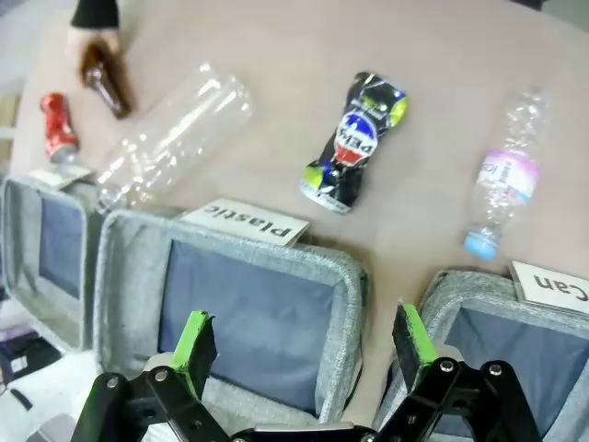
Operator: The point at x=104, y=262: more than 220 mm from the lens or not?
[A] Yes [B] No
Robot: A
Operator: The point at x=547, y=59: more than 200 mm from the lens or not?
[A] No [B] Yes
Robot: B
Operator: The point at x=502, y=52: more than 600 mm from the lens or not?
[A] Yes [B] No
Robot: B
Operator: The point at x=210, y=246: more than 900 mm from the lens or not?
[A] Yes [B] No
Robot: B
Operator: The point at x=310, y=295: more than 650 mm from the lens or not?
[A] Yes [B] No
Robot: B
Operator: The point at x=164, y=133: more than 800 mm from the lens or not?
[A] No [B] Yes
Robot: A
